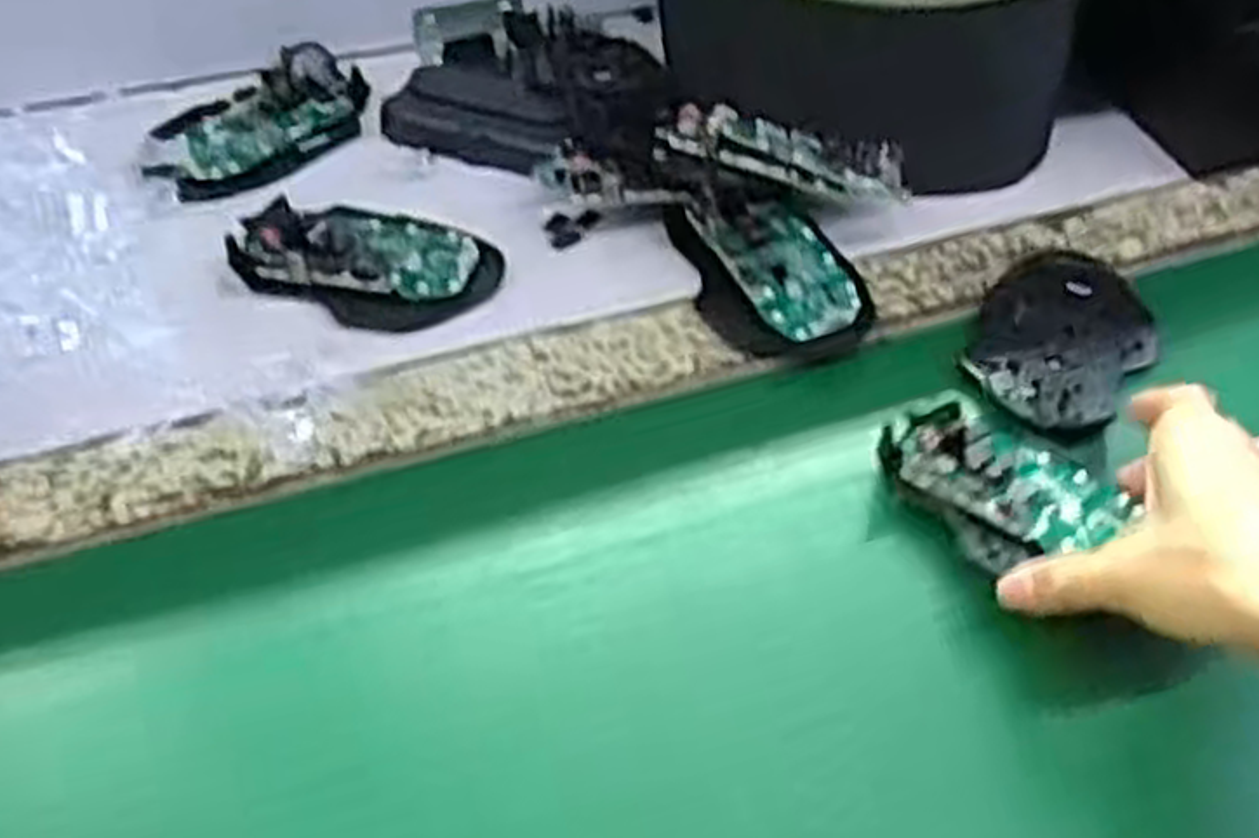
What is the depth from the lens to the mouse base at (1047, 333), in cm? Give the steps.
Edges: (1114, 267), (1008, 413)
True size parallel to the image plane ~ 8.2 cm
Size in pixels = sqrt((1114 - 1008)**2 + (413 - 267)**2) = 180 px
Focal length ~ 1350 px
Depth = focal length * true size / size in pixels = 1350 * 8.2 / 180 = 61.5 cm
